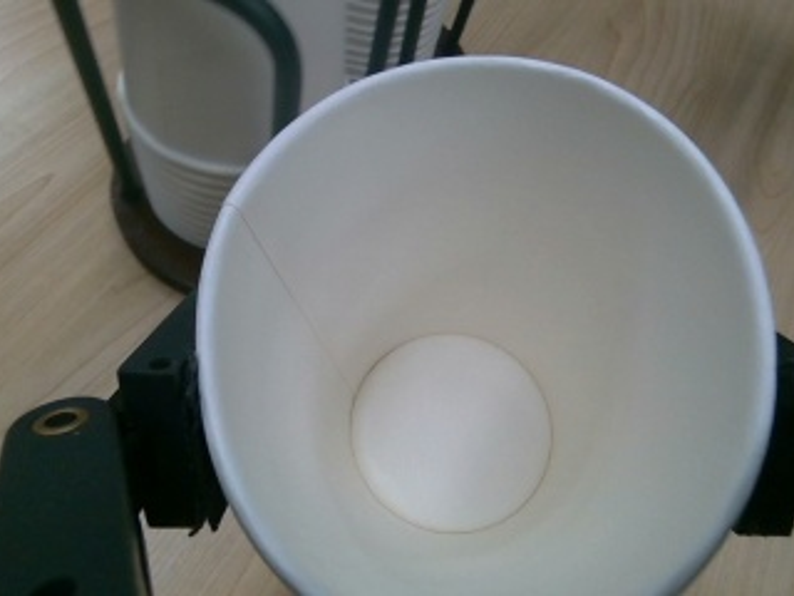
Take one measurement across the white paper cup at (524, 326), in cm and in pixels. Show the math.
Actual span ~ 6.6 cm
Edge pixels: (199, 326), (772, 326)
Span in pixels = 772 - 199 = 573 px
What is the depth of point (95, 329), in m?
0.196
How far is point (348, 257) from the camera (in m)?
0.090
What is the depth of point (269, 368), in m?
0.078
